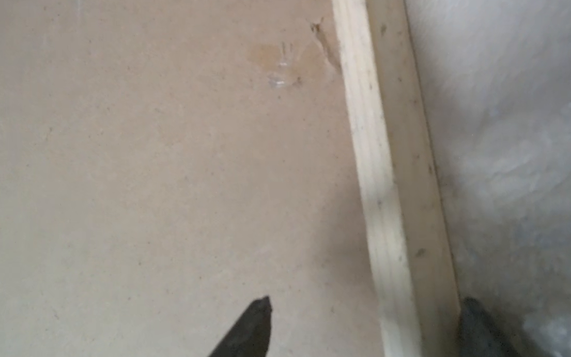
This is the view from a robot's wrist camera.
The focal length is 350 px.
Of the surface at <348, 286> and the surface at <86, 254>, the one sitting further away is the surface at <86, 254>.
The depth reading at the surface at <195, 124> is 15.5 cm.
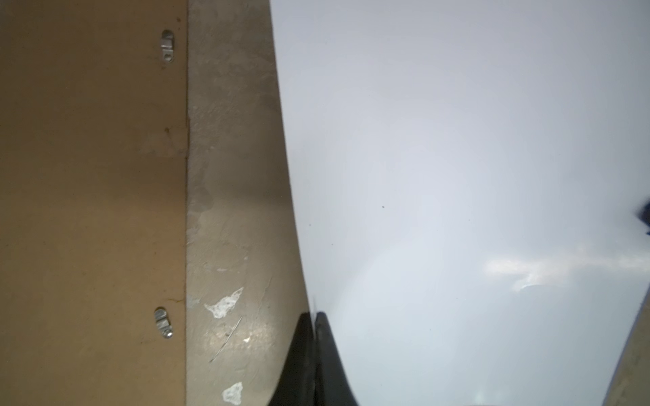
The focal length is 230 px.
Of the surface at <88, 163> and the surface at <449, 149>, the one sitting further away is the surface at <88, 163>.
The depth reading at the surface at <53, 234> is 15.8 cm.
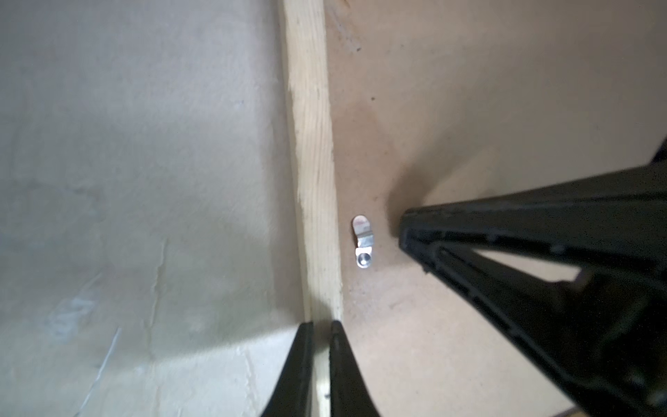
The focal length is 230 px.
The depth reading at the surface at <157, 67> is 8.8 cm.
